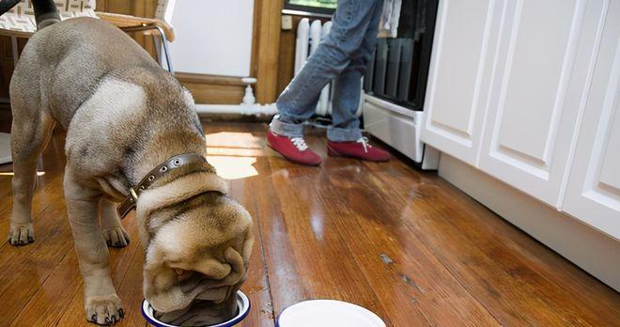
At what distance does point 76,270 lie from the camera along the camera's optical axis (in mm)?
1188

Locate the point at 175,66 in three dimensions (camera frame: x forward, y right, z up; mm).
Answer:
(3283, -952, 686)

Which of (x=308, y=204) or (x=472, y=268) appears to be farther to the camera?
(x=308, y=204)

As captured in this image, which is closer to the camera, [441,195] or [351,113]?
[441,195]

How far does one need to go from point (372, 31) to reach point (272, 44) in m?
1.11

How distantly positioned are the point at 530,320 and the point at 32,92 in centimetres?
134

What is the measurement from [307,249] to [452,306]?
45cm

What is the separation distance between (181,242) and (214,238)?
5 centimetres

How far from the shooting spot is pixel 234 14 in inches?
129

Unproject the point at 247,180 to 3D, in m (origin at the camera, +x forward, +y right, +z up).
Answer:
(2.03, -0.27, -0.08)

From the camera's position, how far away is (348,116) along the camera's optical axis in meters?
2.57

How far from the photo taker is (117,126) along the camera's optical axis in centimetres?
90

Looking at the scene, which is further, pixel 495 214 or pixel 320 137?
pixel 320 137

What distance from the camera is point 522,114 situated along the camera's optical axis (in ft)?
5.30

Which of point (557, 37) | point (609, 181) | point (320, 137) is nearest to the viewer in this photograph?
point (609, 181)

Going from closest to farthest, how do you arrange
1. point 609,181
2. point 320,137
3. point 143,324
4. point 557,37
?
point 143,324
point 609,181
point 557,37
point 320,137

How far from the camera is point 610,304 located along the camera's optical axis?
1.22 metres

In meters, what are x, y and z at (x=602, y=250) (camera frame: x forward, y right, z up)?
(1.34, 0.84, -0.25)

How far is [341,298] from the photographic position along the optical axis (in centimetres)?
115

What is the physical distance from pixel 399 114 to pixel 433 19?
1.79 ft

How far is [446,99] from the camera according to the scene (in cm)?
211

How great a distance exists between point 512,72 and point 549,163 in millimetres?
393

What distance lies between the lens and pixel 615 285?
130 centimetres
